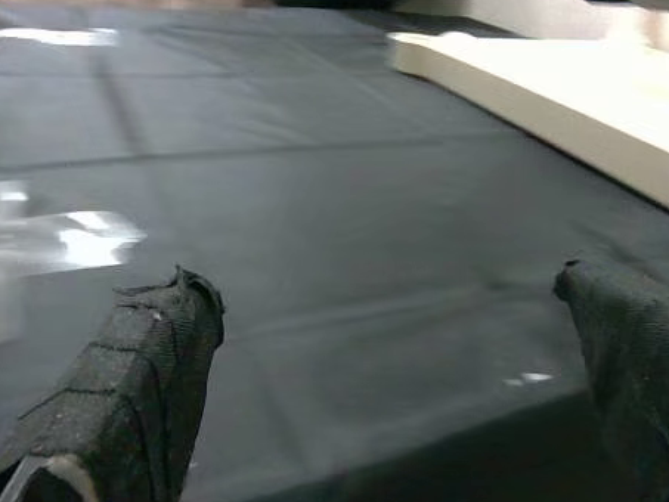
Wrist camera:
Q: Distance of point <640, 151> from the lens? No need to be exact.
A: Maybe 16 inches.
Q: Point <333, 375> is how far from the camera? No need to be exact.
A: 9 inches, roughly.
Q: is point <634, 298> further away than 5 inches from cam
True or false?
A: false
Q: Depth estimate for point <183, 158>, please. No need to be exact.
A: Maybe 16 inches.
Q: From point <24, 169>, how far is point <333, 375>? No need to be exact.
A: About 10 inches.
